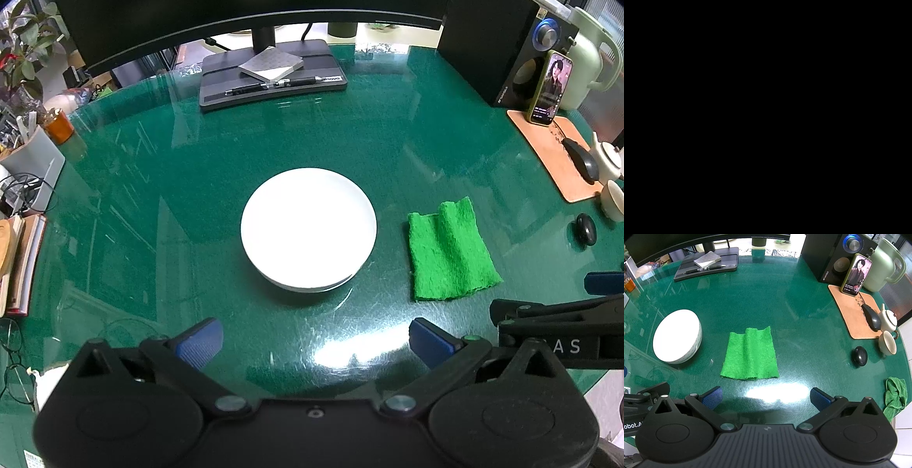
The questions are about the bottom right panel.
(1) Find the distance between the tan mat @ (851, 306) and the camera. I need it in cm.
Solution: 35.3 centimetres.
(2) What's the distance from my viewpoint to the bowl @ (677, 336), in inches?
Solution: 8.2 inches.
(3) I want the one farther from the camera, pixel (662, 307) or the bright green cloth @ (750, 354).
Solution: Pixel (662, 307).
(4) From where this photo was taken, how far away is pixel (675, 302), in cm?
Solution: 29.7 centimetres.
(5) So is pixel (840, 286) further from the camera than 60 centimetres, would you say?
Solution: No.
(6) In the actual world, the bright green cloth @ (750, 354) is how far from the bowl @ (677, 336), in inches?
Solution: 5.7 inches.
